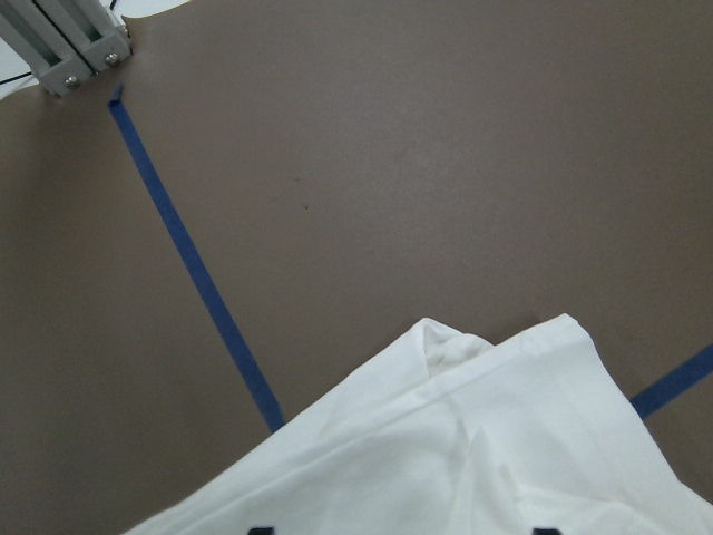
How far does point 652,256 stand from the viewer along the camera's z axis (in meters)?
0.262

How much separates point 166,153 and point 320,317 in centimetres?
16.1

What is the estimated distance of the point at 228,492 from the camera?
0.819 feet

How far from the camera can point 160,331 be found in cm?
29.2

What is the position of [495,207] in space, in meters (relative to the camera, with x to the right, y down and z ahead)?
(0.077, -0.032, 0.288)

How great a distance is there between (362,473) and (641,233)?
0.612 ft

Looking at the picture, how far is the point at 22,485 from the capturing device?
27.0cm

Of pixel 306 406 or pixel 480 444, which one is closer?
pixel 480 444

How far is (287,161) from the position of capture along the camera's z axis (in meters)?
0.324

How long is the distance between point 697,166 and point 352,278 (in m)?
0.196

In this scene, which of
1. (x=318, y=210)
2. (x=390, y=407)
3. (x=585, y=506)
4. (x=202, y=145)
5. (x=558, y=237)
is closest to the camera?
(x=585, y=506)

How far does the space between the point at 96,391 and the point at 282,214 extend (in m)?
0.143

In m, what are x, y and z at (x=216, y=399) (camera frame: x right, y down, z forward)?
(-0.074, 0.070, 0.271)

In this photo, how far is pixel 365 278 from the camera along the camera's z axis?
11.18 inches

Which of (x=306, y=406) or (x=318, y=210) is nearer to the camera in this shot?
(x=306, y=406)

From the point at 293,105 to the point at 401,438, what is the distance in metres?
0.220

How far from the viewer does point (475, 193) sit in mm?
293

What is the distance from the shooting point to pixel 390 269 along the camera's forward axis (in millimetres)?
284

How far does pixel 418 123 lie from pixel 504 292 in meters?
0.120

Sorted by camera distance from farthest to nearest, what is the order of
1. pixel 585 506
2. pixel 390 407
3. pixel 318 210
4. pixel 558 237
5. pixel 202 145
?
pixel 202 145 → pixel 318 210 → pixel 558 237 → pixel 390 407 → pixel 585 506

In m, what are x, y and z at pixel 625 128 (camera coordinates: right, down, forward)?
(0.152, -0.078, 0.293)

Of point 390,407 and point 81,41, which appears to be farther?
point 81,41

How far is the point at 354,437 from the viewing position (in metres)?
0.251
